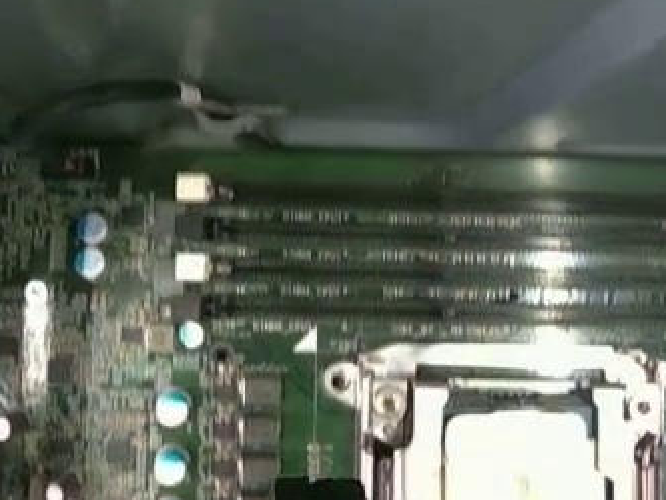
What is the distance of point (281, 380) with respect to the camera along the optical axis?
21.6 cm

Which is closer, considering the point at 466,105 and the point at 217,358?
the point at 466,105

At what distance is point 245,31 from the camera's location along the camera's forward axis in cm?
13.5

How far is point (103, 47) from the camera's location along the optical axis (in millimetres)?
137

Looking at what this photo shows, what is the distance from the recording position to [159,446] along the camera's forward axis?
212 millimetres

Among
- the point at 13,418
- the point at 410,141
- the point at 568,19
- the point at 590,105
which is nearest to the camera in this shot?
the point at 568,19

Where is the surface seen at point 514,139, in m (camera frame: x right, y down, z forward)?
(0.048, -0.029, 0.214)

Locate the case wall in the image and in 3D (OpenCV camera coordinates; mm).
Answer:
[227,21], at (-18, -38, 130)

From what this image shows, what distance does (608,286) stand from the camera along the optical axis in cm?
22.9

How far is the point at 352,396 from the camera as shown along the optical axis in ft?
0.72

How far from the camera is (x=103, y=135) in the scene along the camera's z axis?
0.21 meters

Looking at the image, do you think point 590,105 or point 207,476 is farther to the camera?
point 207,476

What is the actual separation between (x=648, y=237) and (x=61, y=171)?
0.538 ft

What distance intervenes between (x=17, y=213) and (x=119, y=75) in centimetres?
7.4

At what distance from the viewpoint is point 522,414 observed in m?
0.22

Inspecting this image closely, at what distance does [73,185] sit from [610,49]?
14.1 cm

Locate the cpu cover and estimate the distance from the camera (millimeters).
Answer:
(640, 474), 223 millimeters

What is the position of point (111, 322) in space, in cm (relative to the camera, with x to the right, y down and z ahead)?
(-6.0, 1.9, 21.2)
